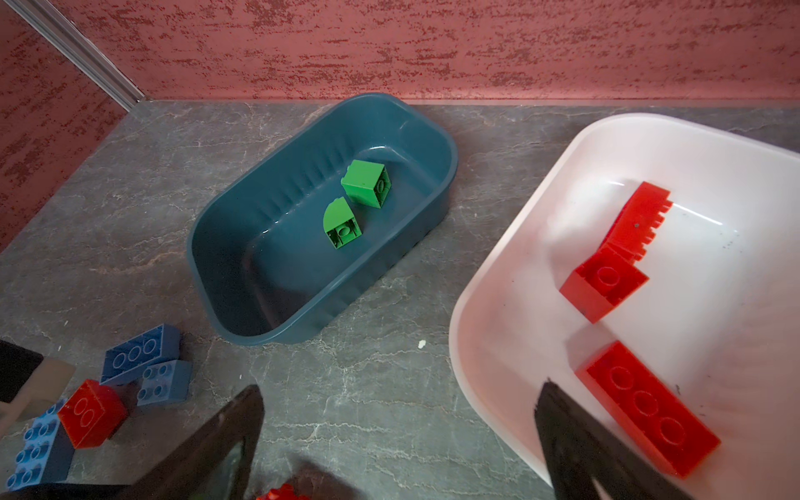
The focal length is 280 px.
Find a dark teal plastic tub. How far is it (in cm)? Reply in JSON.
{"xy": [276, 280], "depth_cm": 29.5}
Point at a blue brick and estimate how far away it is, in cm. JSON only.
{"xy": [154, 348], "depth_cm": 27.0}
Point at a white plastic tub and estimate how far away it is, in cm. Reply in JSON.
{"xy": [709, 323], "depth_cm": 19.9}
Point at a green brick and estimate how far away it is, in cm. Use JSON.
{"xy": [365, 181], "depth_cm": 28.8}
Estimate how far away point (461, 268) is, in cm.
26.2
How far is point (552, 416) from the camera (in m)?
0.08
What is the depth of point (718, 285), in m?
0.21
